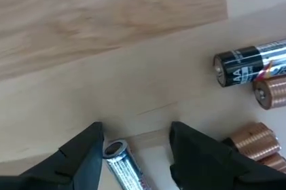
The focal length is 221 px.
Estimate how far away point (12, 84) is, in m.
0.106
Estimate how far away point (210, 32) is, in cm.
8.4
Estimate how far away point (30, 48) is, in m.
0.098
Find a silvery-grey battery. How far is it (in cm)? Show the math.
Position in the image: (126, 174)
Edge pixels: (120, 186), (143, 174)
Apparent size = √((143 − 120)² + (186 − 174)²) = 26 px
Real size ≈ 1.3 cm
Depth = focal length × real size ÷ apparent size = 221 × 1.3 ÷ 26 = 11.1 cm
